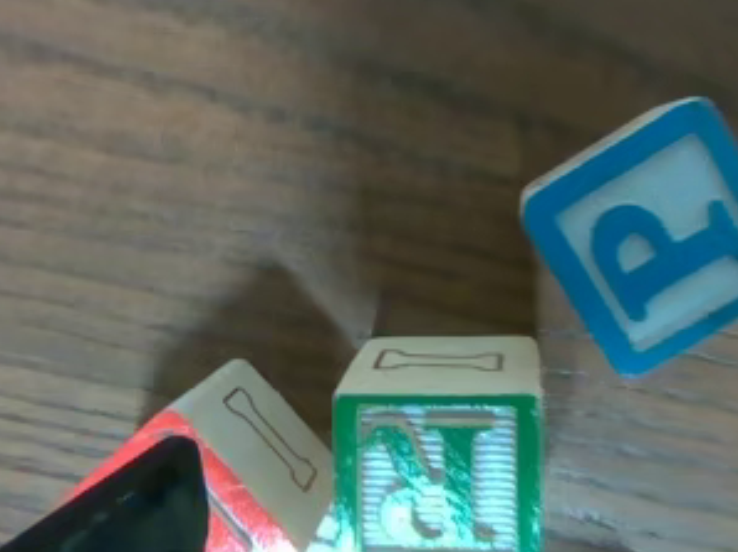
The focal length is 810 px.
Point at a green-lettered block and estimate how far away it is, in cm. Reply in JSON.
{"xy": [439, 394], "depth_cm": 11.4}
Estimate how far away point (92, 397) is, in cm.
14.9
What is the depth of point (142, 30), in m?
0.144
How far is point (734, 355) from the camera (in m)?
0.141
